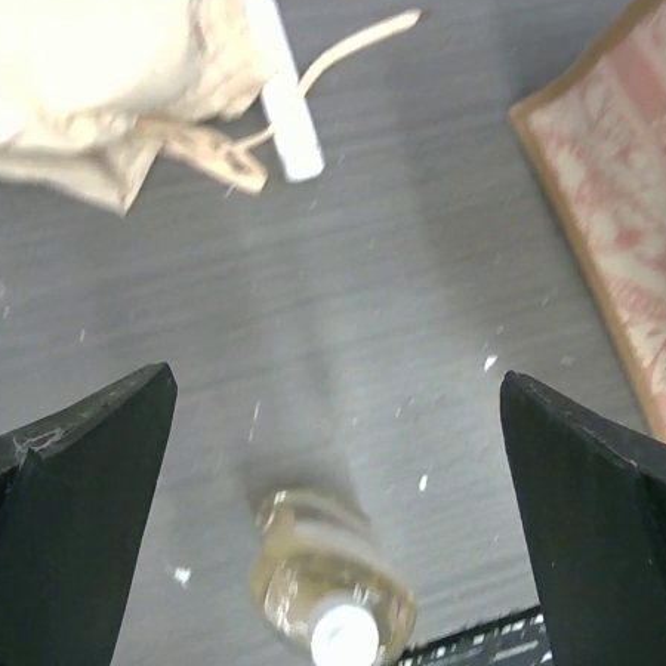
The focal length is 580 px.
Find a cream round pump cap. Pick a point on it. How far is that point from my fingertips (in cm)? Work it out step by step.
Where the fingertips would meet: pixel (336, 379), depth ≈ 14.9 cm
Cream round pump cap: pixel (347, 640), depth ≈ 25.2 cm
Forward = object depth − fingertip depth = 25.2 − 14.9 = 10.3 cm
Right of the fingertips ≈ 0.3 cm
Down from the fingertips ≈ 12.6 cm
Total distance = √(forward² + right² + down²) = √(10.3² + 0.3² + 12.6²) = 16.3 cm
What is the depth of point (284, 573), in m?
0.287
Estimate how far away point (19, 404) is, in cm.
41.3
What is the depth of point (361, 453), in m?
0.440
